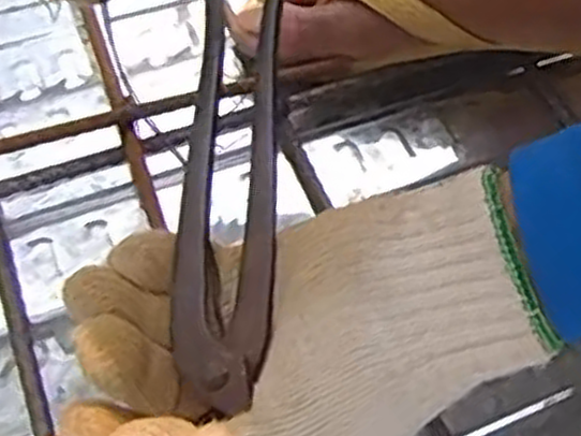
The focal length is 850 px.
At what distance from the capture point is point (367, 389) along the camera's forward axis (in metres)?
0.254

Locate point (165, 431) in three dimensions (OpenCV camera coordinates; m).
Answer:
(-0.039, 0.067, 0.278)

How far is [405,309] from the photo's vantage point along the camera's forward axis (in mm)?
258

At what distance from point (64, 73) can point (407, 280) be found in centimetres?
35.6

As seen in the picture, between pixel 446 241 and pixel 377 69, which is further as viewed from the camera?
pixel 377 69

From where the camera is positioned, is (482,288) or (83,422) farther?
(83,422)

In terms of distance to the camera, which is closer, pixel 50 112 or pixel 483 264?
pixel 483 264

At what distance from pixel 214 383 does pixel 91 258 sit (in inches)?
5.47

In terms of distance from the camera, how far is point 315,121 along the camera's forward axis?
462 mm

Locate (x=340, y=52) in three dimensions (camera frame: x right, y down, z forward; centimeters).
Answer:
(2.7, -8.9, 45.0)

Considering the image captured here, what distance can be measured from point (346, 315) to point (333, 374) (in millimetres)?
19

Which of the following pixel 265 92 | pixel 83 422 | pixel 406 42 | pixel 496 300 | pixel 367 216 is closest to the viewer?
pixel 496 300

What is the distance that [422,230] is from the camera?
26.8 centimetres

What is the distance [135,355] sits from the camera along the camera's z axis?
12.16 inches

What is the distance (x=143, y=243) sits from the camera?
1.058 ft

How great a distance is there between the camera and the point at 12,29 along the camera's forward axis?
559 millimetres

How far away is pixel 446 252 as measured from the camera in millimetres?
260

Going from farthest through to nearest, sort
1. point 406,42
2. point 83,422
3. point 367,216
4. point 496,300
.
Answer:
1. point 406,42
2. point 83,422
3. point 367,216
4. point 496,300

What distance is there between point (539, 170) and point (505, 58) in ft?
0.752

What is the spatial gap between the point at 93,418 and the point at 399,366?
0.118 metres

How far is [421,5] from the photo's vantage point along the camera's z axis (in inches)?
16.71

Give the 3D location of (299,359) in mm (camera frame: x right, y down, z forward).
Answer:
(3, 43, 262)

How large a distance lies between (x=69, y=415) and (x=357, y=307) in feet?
0.395
